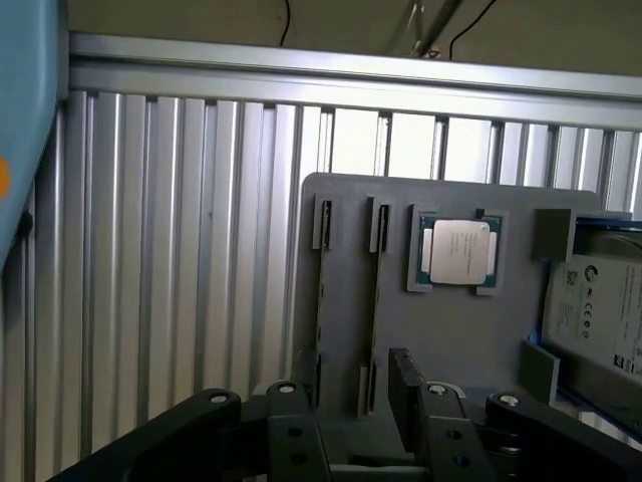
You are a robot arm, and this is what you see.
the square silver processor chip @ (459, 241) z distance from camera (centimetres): 25.8
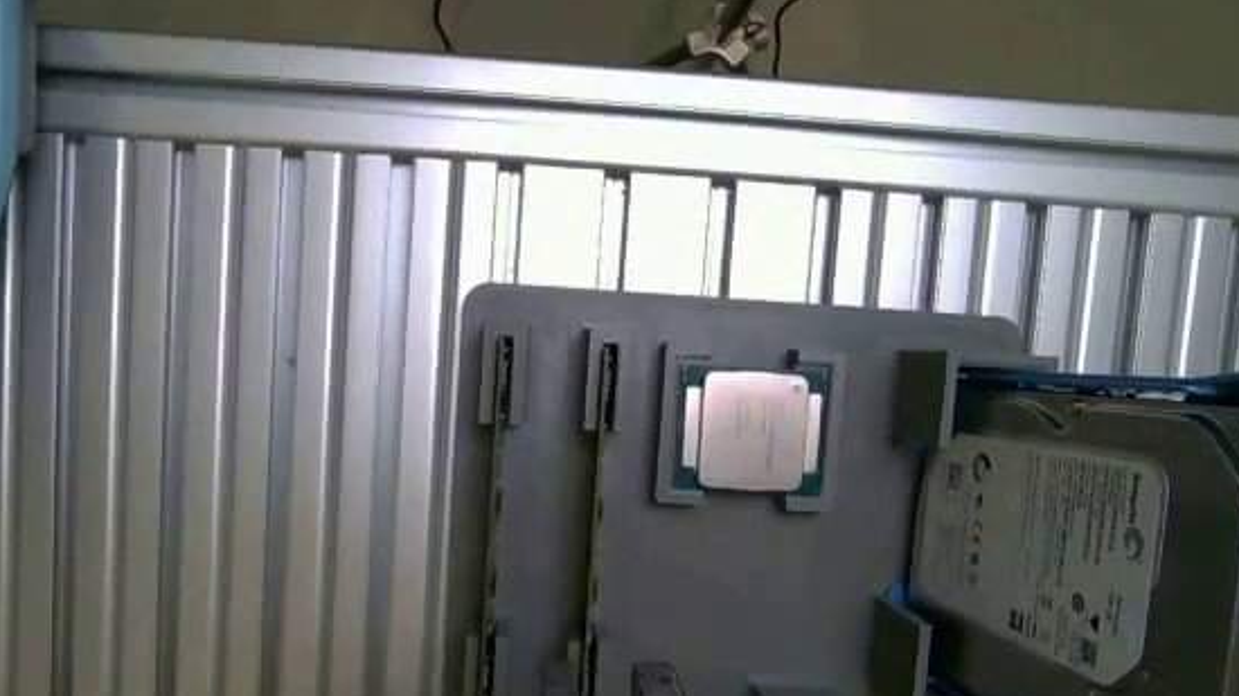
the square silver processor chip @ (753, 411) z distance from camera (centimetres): 31.4
